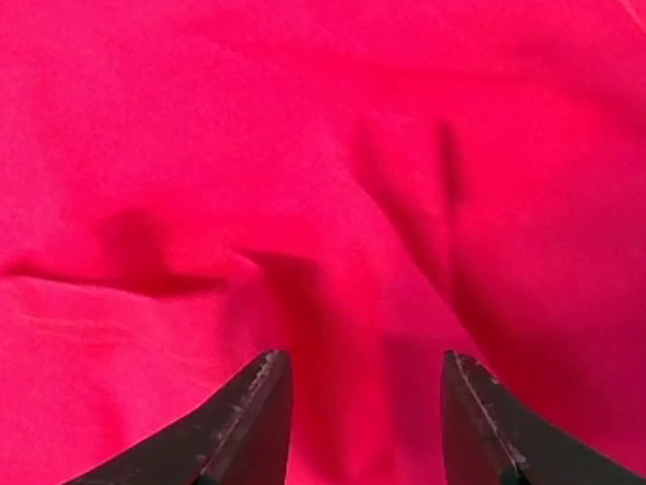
Input: Depth to the surface at [19, 261], please. (in metres) Digits only.
Output: 0.229
Input: Depth to the surface at [73, 287], please. (in metres) Digits only.
Output: 0.219
Input: Depth to the surface at [141, 452], please. (in metres) Digits only.
Output: 0.093
Input: Depth to the surface at [463, 178], please. (in metres) Digits only.
Output: 0.193
Input: Depth to the surface at [296, 308], please. (in metres) Digits only.
Output: 0.203
Input: Depth to the surface at [476, 75], please. (in metres) Digits only.
Output: 0.192
Input: Where along the depth axis is the surface at [609, 203], counting from the camera, in metres? Digits only.
Output: 0.183
